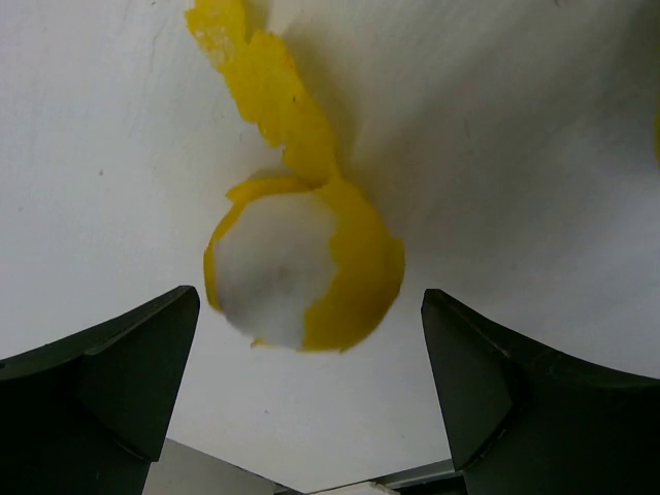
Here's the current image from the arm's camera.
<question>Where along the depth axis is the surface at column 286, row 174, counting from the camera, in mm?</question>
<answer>153 millimeters.</answer>
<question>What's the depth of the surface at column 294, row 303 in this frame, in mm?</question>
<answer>137 millimeters.</answer>
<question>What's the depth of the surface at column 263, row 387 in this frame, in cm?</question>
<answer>28.2 centimeters.</answer>
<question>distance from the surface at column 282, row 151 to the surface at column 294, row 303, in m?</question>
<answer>0.054 meters.</answer>
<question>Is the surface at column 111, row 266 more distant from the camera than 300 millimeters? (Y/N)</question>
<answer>N.</answer>
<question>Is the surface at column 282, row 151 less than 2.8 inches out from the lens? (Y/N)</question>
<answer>N.</answer>
